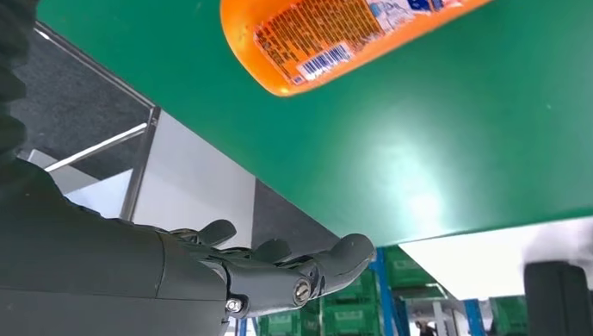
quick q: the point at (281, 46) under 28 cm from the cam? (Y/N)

Y.

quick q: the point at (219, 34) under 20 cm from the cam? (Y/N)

N.

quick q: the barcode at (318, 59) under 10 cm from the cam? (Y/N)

N.

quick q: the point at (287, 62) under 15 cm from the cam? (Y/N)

N.

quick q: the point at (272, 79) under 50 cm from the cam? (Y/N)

Y.

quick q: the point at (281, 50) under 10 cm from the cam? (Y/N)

N.

